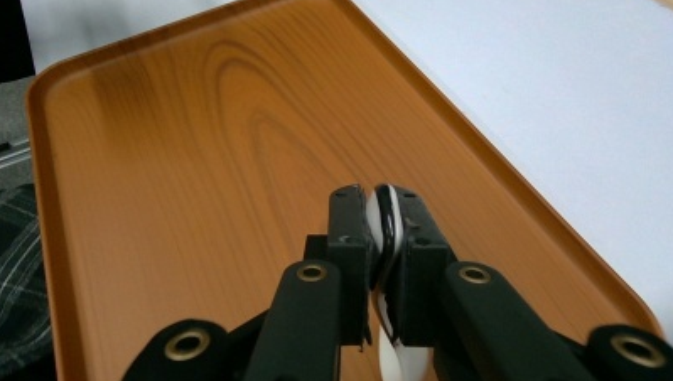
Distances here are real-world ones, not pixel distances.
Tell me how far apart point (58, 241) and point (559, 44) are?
0.382 metres

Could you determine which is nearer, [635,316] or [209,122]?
[635,316]

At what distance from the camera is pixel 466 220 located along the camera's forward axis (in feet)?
0.708

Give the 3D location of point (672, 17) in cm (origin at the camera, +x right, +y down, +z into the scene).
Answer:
(27.4, -14.1, 29.9)

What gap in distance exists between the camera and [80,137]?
0.264 meters

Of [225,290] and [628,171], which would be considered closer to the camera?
[225,290]

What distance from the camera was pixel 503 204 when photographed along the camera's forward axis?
220 mm

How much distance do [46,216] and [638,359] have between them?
0.277 metres

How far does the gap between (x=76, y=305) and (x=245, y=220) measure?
10.2cm

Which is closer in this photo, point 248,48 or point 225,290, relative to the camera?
point 225,290

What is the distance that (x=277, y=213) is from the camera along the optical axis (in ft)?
0.739

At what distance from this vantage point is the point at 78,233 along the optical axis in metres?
0.225

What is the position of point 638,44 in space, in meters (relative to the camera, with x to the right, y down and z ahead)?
(0.236, -0.114, 0.285)

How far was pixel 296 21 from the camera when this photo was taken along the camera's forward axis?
12.53 inches

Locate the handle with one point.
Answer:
(385,220)

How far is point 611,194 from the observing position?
22.2 cm

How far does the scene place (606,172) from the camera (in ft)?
0.755

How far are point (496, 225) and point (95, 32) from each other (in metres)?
0.373
